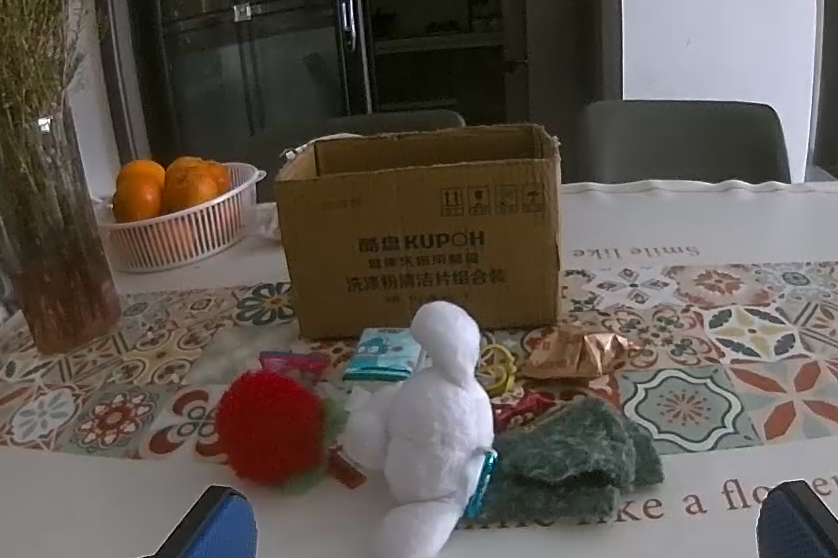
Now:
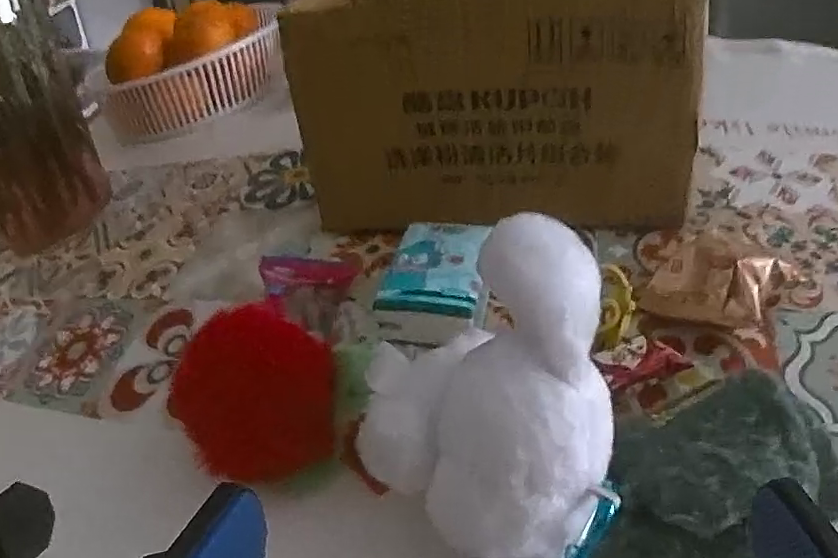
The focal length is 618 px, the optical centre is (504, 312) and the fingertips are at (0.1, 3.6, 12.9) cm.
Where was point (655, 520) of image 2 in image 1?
[525, 479]
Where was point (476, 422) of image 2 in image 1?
[411, 414]
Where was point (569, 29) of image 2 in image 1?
[467, 192]
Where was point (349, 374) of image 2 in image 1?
[332, 410]
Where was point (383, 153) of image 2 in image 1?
[345, 280]
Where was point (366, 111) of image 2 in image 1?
[334, 251]
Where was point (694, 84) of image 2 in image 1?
[553, 224]
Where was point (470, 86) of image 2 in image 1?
[403, 232]
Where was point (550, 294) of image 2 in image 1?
[448, 339]
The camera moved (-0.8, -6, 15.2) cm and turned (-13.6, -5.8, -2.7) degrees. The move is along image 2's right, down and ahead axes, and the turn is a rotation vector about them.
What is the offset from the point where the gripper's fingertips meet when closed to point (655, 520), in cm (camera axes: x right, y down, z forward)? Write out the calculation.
In image 1: (525, 479)
Lens distortion: small
Corrected for the turn = (525, 479) rotated by (13.6, 5.8, 2.7) degrees = (582, 331)
Shift in y = 331 - 520 = -189 px
Pixels from centre = 331 - 312 = 19 px
Depth = (focal length * move down - pixels from centre * move ahead) / shift = (618 * (-6) - 19 * 15.2) / (-189) = (-3708 - 288.8) / (-189) = -3996.8 / (-189) = 21.1 cm
Right of the camera: about 5.5 cm
Down from the camera: about 7.6 cm
From the fingertips = (right, down, depth) - fingertips = (5.5, 7.6, 21.1) - (0.1, 3.6, 12.9) = (5.4, 4.0, 8.2) cm
Between the fingers? no
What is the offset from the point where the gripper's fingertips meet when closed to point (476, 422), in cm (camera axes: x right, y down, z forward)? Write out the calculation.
In image 1: (411, 414)
Lens distortion: small
Corrected for the turn = (411, 414) rotated by (13.6, 5.8, 2.7) degrees = (474, 263)
Shift in y = 263 - 422 = -159 px
Pixels from centre = 263 - 312 = -49 px
Depth = (focal length * move down - pixels from centre * move ahead) / shift = (618 * (-6) - (-49) * 15.2) / (-159) = (-3708 - (-744.8)) / (-159) = -2963.2 / (-159) = 18.6 cm
Right of the camera = (x - centre x) * depth / focal length = (476 - 504) * 18.6 / 618 = -0.8 cm
Down from the camera = (y - centre y) * depth / focal length = (422 - 312) * 18.6 / 618 = 3.3 cm
From the fingertips = (right, down, depth) - fingertips = (-0.8, 3.3, 18.6) - (0.1, 3.6, 12.9) = (-0.9, -0.3, 5.7) cm
Between the fingers? no
